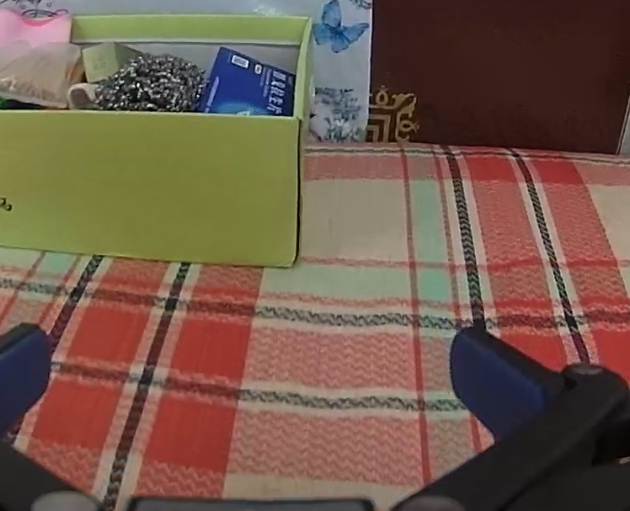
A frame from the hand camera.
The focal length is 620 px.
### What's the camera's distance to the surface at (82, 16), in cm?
Approx. 39.9 cm

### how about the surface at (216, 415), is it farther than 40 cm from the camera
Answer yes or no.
No

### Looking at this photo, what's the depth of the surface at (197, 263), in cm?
Approx. 33.3 cm

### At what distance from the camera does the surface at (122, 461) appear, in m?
Approx. 0.235 m

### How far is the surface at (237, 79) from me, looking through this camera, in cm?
Approx. 35.4 cm

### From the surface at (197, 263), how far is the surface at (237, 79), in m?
Approx. 0.110 m

